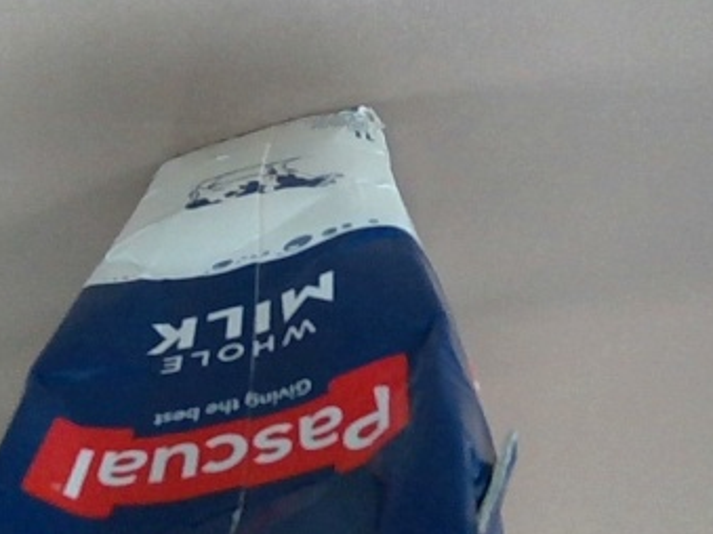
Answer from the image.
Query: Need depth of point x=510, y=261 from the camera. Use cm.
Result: 29 centimeters from the camera.
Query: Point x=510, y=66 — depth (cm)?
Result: About 27 centimeters from the camera.
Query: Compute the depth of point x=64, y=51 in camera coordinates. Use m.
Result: 0.25 meters, roughly.
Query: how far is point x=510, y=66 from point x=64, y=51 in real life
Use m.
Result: My estimate is 0.14 meters.
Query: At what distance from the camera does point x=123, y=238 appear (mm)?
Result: Point x=123, y=238 sits about 198 millimeters away.
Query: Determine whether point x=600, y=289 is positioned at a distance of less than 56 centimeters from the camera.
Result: yes
